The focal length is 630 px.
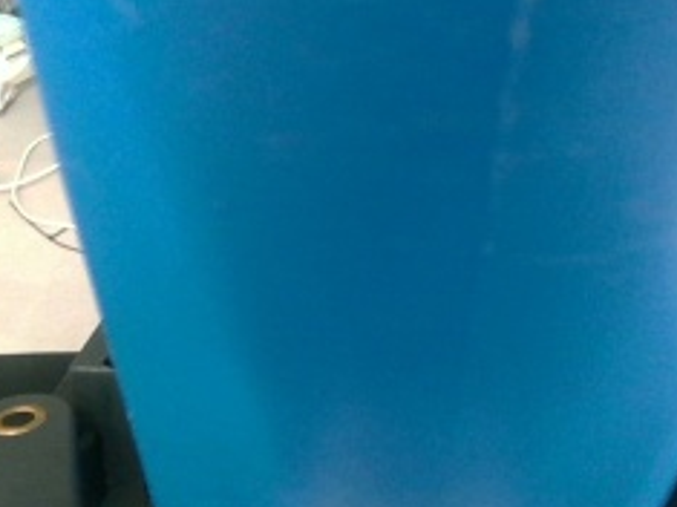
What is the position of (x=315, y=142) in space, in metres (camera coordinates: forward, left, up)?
(0.040, 0.002, 0.007)

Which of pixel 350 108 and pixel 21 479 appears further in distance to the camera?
pixel 21 479

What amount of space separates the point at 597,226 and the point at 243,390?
0.030 metres

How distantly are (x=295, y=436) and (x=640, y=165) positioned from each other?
1.33 inches

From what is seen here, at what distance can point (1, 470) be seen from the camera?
0.064m

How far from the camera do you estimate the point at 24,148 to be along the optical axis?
2.184m

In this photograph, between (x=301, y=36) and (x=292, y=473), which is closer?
(x=301, y=36)

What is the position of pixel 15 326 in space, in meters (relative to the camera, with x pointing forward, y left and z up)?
(1.436, 0.771, -0.175)

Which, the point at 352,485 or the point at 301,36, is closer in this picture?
the point at 301,36

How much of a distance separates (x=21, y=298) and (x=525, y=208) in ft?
5.545

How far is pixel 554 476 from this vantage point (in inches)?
2.33

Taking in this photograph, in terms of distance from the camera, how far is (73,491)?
0.061 meters

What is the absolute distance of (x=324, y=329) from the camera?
0.047 meters

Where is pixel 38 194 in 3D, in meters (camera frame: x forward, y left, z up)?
(1.916, 0.948, 0.188)

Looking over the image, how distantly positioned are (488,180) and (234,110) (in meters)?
0.017

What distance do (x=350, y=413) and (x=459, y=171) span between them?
2.3 cm

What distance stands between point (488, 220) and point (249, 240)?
1.6 cm

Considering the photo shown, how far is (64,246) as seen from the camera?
1.675 meters

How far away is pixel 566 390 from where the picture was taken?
0.172ft

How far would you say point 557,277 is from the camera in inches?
1.80

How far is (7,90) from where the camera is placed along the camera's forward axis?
2.742 meters
